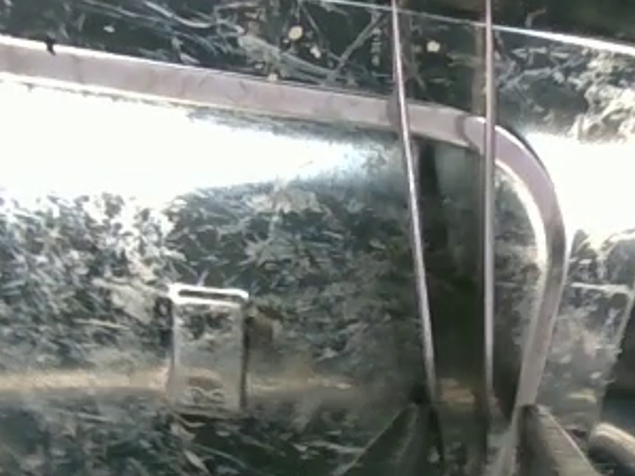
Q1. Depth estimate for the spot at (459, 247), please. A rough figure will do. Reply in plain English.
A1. In this image, the depth of the spot at (459, 247) is roughly 0.13 m.

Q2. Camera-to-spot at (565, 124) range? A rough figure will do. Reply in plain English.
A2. Looking through the camera, the spot at (565, 124) is about 0.12 m away.

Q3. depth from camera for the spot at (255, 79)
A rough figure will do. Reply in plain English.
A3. Relative to the camera, the spot at (255, 79) sits at a depth of 0.12 m.

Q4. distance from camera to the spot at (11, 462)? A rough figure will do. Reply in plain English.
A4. In camera coordinates, the spot at (11, 462) has a depth of 0.16 m.

